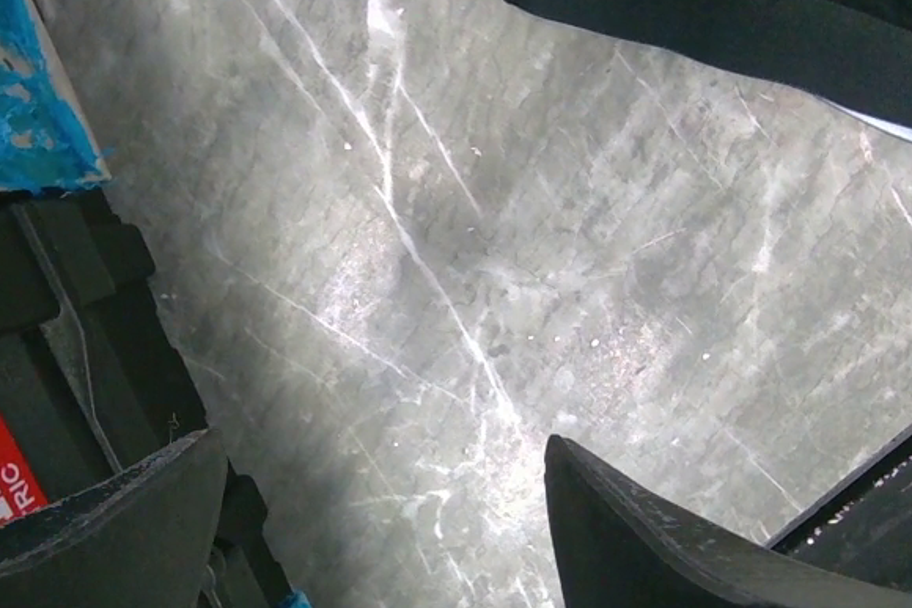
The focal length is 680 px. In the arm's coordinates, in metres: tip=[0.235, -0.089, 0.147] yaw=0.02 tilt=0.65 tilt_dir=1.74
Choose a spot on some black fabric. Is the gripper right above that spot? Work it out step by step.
Black fabric: pixel (904, 52)
Spot straight below the gripper: (436, 333)
Offset right in the picture ≈ 0.156 m
Offset up in the picture ≈ 0.103 m
Picture right, in the arm's axes = (cos(yaw), sin(yaw)) = (cos(0.02), sin(0.02)) = (1.000, 0.020)
Picture up, in the arm's axes = (-sin(yaw), cos(yaw)) = (-0.020, 1.000)
Move = offset right × picture right + offset up × picture up = 0.156 × (1.000, 0.020) + 0.103 × (-0.020, 1.000) = (0.154, 0.106) m
Goal = tip + move = (0.235, -0.089) + (0.154, 0.106) = (0.389, 0.017) m
Length of the move = √(0.154² + 0.106²) = 0.187 m
Lined up (within 0.02 m)? 0.187 ≥ 0.02, so no
